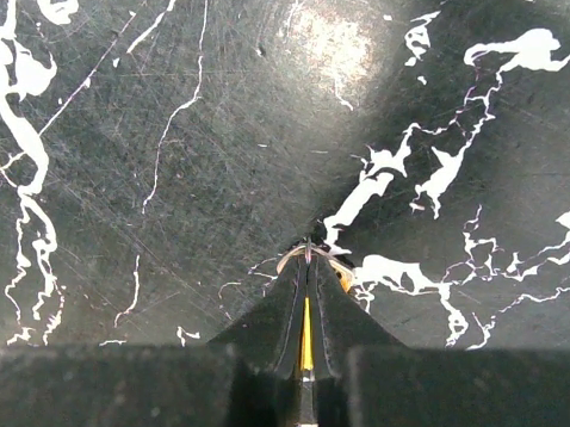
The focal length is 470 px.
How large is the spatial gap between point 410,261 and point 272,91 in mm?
68

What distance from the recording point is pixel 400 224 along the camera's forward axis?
14.2cm

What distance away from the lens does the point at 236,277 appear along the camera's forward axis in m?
0.179

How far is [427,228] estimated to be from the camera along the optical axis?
0.457 ft

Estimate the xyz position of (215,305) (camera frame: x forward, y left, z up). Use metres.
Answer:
(0.192, 0.028, -0.037)

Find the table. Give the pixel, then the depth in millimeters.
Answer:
(110,92), 152 millimeters

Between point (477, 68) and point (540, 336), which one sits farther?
point (540, 336)

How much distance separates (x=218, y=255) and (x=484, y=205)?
9.5 centimetres

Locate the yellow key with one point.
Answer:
(307, 348)

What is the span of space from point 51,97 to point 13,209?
0.065m

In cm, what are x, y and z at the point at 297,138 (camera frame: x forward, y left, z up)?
(13.8, -0.4, 2.2)

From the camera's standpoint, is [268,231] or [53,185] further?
[53,185]

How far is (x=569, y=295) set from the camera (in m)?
0.135

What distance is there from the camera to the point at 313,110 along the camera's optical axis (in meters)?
0.131

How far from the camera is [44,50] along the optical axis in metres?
0.152

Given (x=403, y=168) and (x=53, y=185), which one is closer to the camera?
(x=403, y=168)

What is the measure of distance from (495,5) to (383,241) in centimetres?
7.4

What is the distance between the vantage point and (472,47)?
0.108 meters

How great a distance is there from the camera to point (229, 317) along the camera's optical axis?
0.634ft
